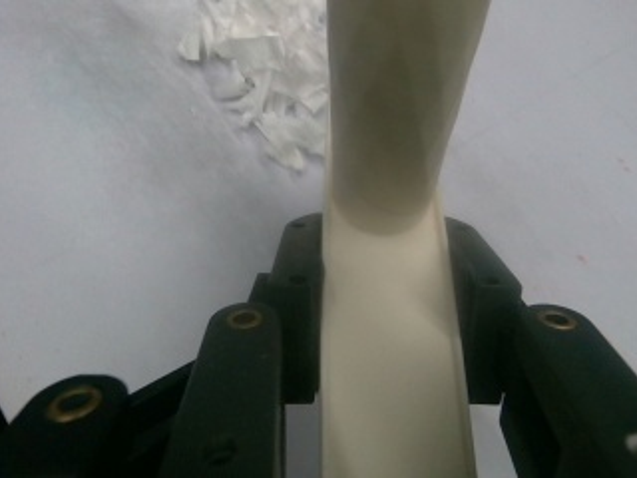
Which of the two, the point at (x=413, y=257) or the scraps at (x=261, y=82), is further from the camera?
the scraps at (x=261, y=82)
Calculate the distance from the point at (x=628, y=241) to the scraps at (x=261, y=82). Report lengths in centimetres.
roughly 21.2cm
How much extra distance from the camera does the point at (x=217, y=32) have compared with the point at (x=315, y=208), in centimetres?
roughly 3.5cm
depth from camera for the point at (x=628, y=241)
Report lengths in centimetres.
roughly 22.1cm
